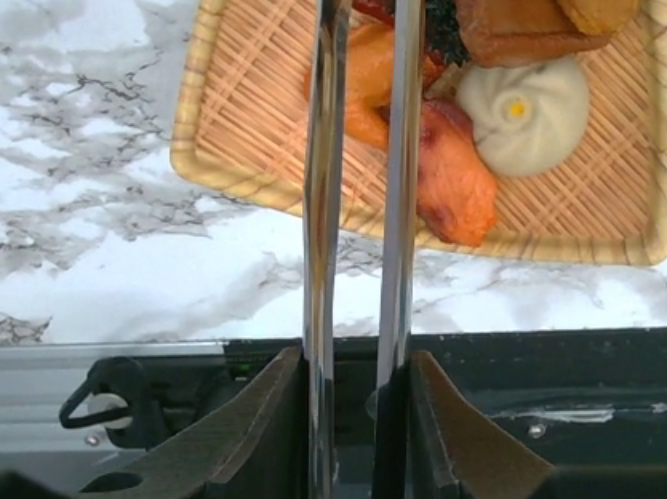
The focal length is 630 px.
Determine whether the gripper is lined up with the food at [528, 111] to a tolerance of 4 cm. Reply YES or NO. NO
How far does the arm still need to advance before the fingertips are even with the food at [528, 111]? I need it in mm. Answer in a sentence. In the gripper's forward direction, the gap from the tips to the food at [528, 111] measures 141 mm.
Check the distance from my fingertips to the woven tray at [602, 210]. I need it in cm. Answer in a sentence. The gap between the jaw tips and the woven tray at [602, 210] is about 18.3 cm.
